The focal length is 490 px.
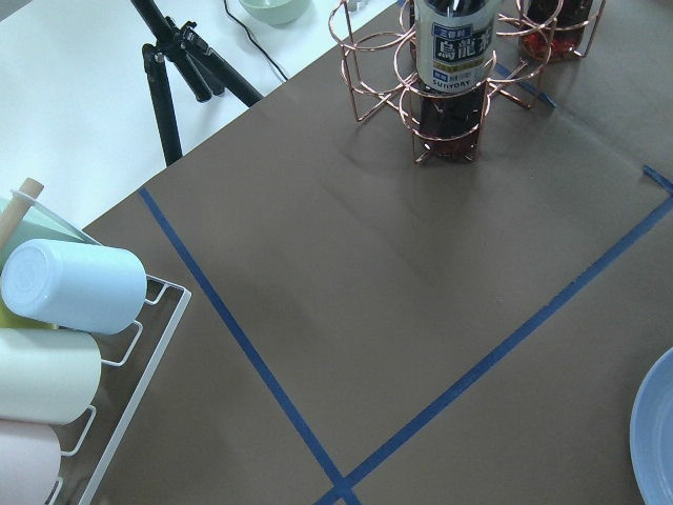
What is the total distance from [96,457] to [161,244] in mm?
218

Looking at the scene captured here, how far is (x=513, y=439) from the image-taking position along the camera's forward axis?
394 mm

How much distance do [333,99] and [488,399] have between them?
37.0 centimetres

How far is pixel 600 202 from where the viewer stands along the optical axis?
462 millimetres

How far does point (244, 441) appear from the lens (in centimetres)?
43.3

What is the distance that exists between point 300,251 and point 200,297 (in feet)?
0.37

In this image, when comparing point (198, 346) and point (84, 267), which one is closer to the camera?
point (84, 267)

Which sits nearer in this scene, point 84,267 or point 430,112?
point 84,267

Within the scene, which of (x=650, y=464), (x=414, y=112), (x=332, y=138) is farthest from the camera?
(x=332, y=138)

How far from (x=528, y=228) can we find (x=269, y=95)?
1.116 feet

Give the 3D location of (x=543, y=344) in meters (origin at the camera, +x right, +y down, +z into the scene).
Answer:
(0.177, 0.077, 0.420)

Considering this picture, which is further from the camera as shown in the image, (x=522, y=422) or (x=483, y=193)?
(x=483, y=193)

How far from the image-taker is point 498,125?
51.8cm

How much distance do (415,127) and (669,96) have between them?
0.840ft

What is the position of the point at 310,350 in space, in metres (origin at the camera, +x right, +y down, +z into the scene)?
(-0.024, 0.089, 0.456)

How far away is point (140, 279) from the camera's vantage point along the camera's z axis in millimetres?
390

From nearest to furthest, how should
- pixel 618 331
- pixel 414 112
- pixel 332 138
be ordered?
pixel 618 331, pixel 414 112, pixel 332 138

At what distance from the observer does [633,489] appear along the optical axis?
0.37 metres

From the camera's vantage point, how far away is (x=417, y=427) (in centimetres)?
41.1

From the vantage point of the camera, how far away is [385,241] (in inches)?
19.21

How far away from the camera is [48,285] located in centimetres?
33.1

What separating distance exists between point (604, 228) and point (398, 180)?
0.658 ft

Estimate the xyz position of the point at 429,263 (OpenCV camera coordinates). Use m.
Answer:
(0.089, 0.008, 0.470)
